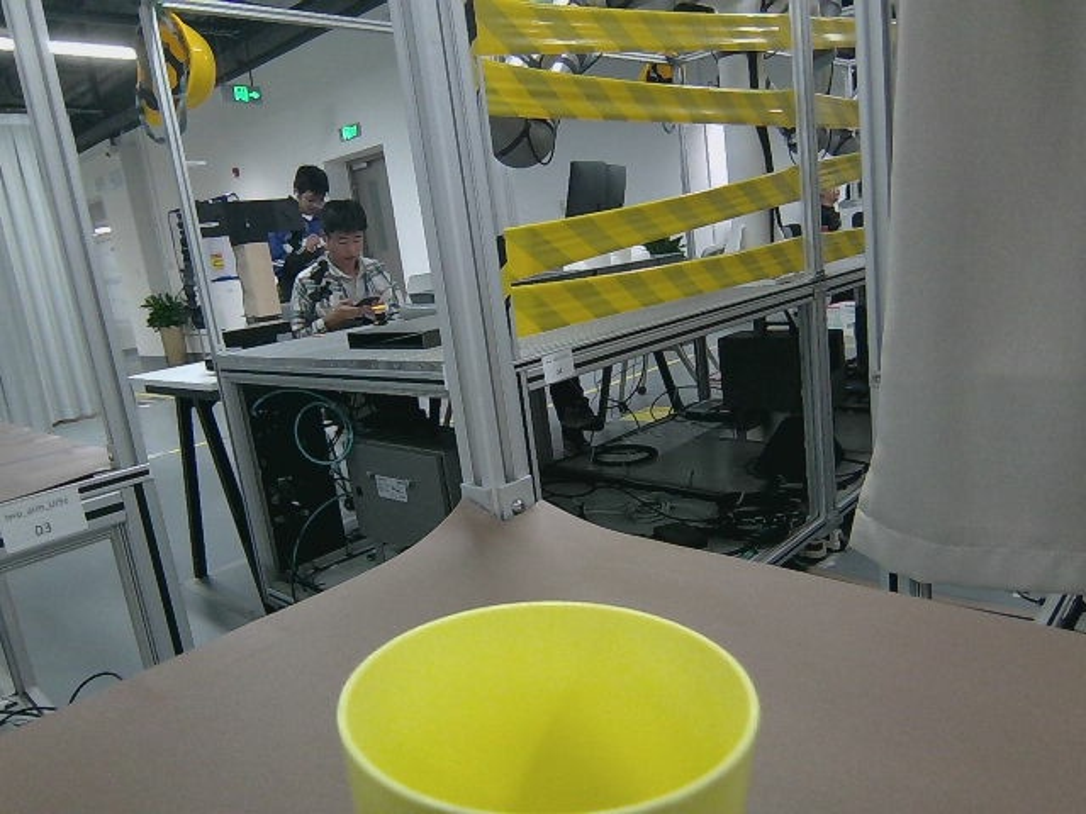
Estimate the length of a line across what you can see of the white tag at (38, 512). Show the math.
True span ≈ 5.0 cm
Edge pixels: (34, 496), (47, 540)
Apparent span = √((47 − 34)² + (540 − 496)²) = 46 px
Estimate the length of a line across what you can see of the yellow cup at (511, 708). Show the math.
True span ≈ 8.7 cm
Edge pixels: (338, 708), (757, 708)
Apparent span = 757 − 338 = 419 px
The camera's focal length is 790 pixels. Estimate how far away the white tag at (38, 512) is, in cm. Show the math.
Depth = focal length × true span / apparent span = 790 × 5.0 / 46 = 85.9 cm
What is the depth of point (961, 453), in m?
0.86
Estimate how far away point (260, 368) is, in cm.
202.1
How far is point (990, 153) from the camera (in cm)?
80.4
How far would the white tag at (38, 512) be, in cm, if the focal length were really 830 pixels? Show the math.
Depth = focal length × true span / apparent span = 830 × 5.0 / 46 = 90.2 cm
